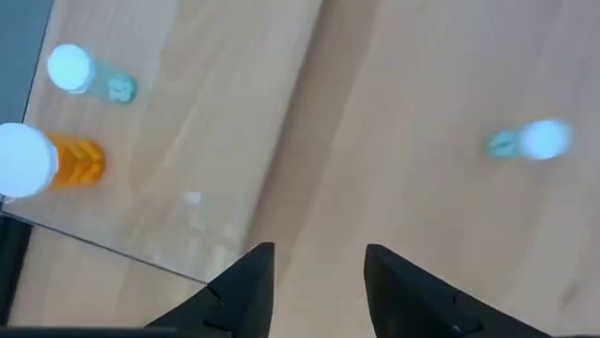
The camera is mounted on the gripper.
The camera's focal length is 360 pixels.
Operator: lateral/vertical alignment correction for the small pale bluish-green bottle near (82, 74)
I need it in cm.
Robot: 13.6 cm to the left, 5.3 cm up
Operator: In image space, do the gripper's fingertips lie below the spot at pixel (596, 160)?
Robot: yes
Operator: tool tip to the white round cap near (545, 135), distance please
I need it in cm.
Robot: 22.1 cm
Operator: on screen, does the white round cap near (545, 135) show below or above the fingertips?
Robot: above
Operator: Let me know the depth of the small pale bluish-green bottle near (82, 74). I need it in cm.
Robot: 21.5 cm
